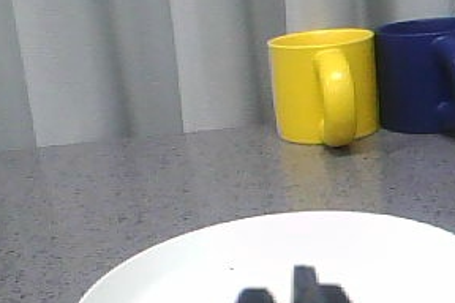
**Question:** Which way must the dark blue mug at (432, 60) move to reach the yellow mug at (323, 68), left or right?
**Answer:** Left.

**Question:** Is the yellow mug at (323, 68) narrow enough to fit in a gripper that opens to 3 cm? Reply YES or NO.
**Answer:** NO.

